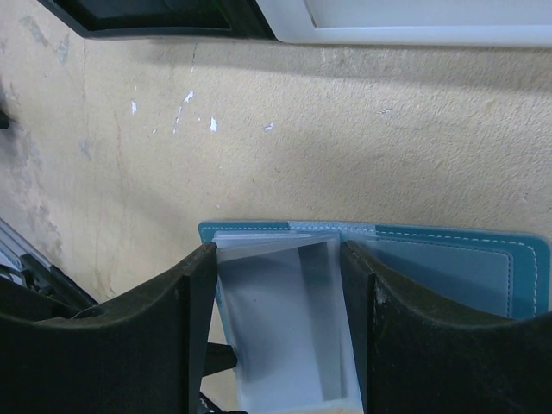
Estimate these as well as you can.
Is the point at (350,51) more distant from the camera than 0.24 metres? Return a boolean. False
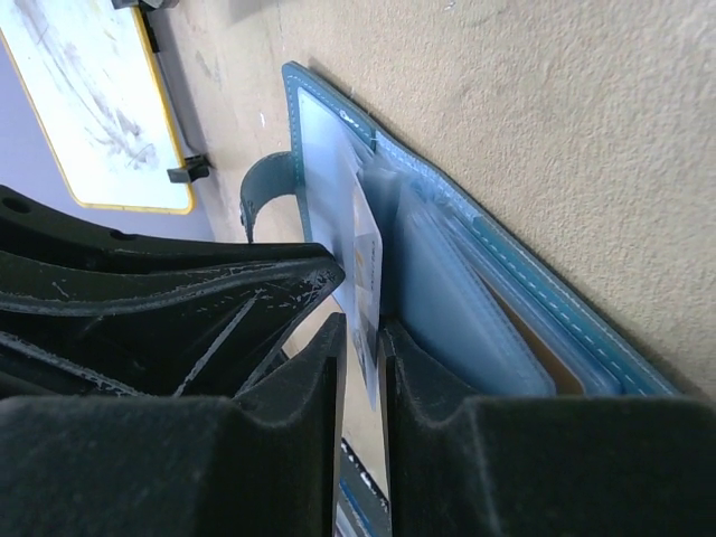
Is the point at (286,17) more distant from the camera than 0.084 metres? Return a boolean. True
